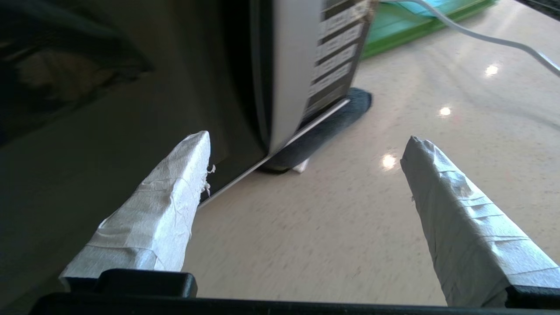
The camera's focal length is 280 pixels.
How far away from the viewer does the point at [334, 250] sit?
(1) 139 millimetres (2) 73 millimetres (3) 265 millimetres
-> (3) 265 millimetres
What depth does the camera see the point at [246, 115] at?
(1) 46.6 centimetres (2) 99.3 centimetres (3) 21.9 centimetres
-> (3) 21.9 centimetres
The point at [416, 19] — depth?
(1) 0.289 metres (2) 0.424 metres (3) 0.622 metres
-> (2) 0.424 metres
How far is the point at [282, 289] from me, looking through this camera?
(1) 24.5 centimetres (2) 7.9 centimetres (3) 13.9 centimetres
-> (1) 24.5 centimetres
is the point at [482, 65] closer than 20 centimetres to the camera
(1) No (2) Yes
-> (1) No
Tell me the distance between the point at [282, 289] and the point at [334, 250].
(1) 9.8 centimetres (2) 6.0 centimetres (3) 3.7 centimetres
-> (2) 6.0 centimetres
